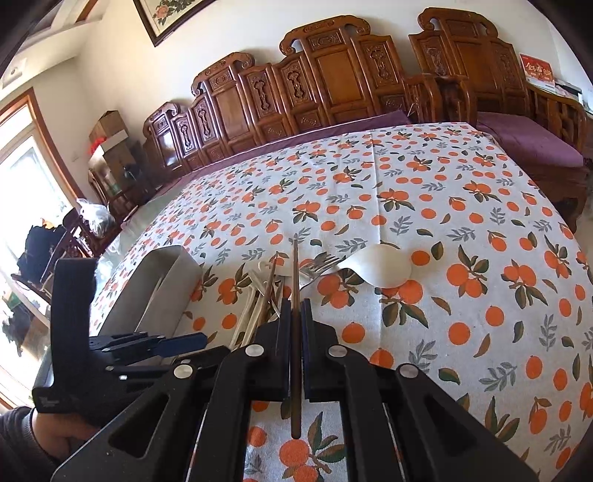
Input: distance from camera to pixel (374, 296), in inches?
Output: Maybe 8 in.
Input: distance from camera to pixel (357, 81), in inches?
Output: Maybe 37 in.
Input: distance from camera to pixel (415, 254), in inches?
Output: Maybe 9 in.
Input: distance from camera to pixel (344, 101), in inches?
Output: Maybe 40 in.
Input: distance from camera to pixel (287, 196), in inches?
Output: Maybe 16 in.
Input: distance from camera to pixel (149, 244), in inches?
Output: Maybe 21 in.
Input: How far into the scene is pixel (482, 308), counting from the camera, in inches?
Output: 6 in, roughly.
